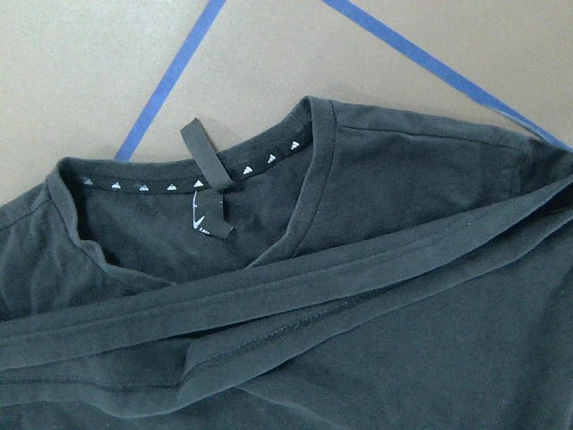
(1) For this image, determine the depth of point (130, 403). (Unit: m) A rough figure will do. Use a full sentence.
Solution: Seen from the camera, point (130, 403) lies at a depth of 0.30 m.
(2) Camera-to-point (499, 398) range, in m? A rough figure will do. Use a full sentence.
Solution: Point (499, 398) has a depth from the camera of 0.28 m.
(3) Point (86, 417) is how far from the camera, in m? A rough figure will do. Use a full sentence.
Solution: Point (86, 417) lies at roughly 0.31 m from the camera.
(4) For this image, determine the depth of point (551, 12). (Unit: m) A rough figure will do. Use a full sentence.
Solution: Looking through the camera, point (551, 12) is about 0.28 m away.
(5) Point (499, 398) from point (551, 12), distance, in m? A rough figure will do. Use a full sentence.
Solution: Going straight from point (499, 398) to point (551, 12) covers 0.26 m.
(6) Please report the distance between the lens and point (188, 107). (Unit: m) A rough figure will do. Use a full sentence.
Solution: Point (188, 107) sits 0.30 m from the camera.
